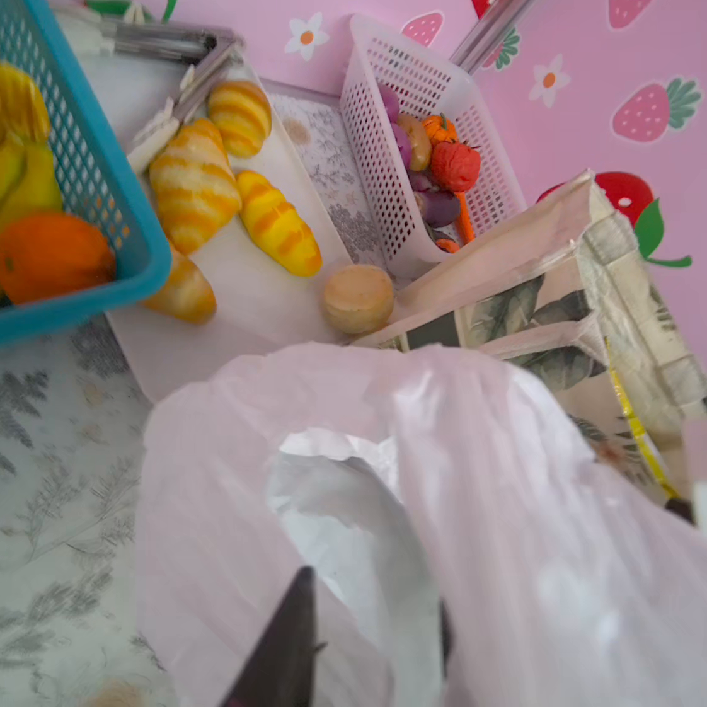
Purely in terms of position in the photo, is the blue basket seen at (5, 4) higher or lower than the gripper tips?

Higher.

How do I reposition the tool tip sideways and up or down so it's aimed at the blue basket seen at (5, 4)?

267 millimeters left, 159 millimeters up.

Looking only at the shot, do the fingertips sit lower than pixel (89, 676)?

No.

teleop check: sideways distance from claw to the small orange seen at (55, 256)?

204 millimeters left.

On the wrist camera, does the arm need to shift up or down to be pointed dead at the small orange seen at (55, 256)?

Up.

